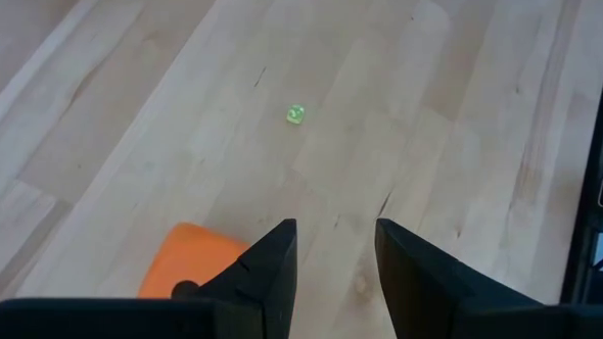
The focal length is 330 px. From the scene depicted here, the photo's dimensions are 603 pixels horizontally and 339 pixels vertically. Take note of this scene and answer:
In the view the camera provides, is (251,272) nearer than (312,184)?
Yes

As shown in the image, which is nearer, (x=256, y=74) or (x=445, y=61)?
(x=256, y=74)

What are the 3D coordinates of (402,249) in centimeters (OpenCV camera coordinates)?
(2.5, 2.0, 8.2)

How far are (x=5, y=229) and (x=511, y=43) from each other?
1.789ft

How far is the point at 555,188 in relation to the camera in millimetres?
386

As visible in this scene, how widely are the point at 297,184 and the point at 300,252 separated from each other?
61 millimetres

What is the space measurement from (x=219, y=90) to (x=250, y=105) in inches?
1.22

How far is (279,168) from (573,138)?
0.379 m

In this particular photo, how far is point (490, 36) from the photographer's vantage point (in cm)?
40.4

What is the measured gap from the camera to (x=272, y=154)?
0.988 feet

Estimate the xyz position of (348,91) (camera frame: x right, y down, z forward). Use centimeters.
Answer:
(4.7, -7.9, 33.5)

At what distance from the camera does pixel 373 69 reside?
349 mm

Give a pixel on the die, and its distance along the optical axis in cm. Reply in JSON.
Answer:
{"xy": [295, 114], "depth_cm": 31.5}

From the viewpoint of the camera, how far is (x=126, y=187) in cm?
26.3

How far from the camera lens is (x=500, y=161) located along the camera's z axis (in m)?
0.371

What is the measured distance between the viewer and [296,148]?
30.9cm

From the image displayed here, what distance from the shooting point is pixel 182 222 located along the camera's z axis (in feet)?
0.883

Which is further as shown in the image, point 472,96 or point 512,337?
point 472,96
